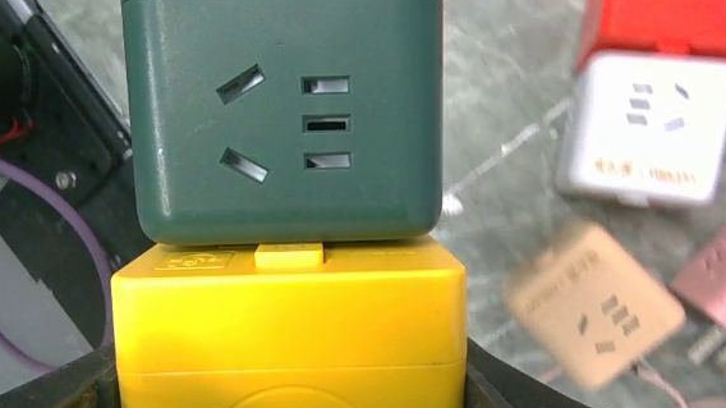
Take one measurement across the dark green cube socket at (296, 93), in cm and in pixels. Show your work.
Real span ≈ 5.3 cm
Endpoints: (129, 93), (441, 93)
Span in the image = 441 − 129 = 312 px
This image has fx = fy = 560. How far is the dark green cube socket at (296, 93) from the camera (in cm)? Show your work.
Distance from the camera = focal length × real span / span in the image = 560 × 5.3 / 312 = 9.5 cm
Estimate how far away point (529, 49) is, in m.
0.288
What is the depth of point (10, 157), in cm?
37.7
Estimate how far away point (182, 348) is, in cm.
8.8
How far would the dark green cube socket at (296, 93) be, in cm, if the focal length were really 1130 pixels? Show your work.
Distance from the camera = focal length × real span / span in the image = 1130 × 5.3 / 312 = 19.2 cm
